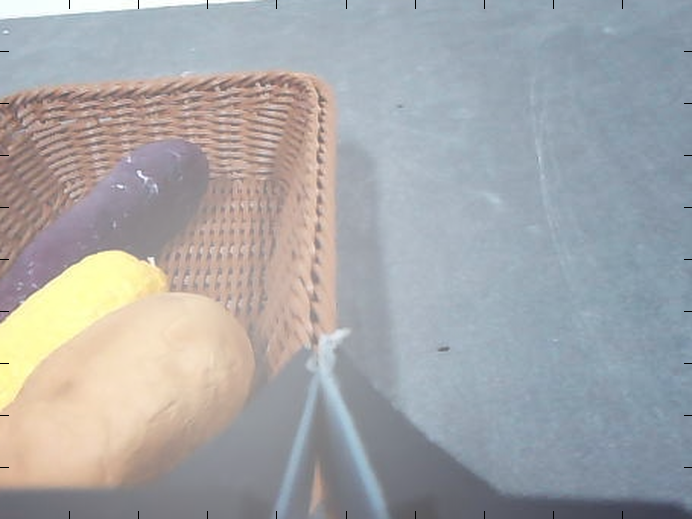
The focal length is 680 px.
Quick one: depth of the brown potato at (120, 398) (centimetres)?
~19.4 cm

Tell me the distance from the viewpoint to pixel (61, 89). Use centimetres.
~37.2 cm

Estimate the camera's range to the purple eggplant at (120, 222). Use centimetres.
~30.5 cm

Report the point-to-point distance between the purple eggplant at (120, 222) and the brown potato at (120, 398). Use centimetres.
~12.9 cm

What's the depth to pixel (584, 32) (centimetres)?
~56.2 cm

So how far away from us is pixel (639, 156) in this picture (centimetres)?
~40.5 cm

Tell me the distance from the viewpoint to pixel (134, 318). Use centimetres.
~21.6 cm

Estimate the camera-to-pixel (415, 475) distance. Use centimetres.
~8.4 cm

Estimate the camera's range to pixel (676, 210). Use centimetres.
~36.0 cm

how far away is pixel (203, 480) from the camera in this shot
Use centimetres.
~8.2 cm

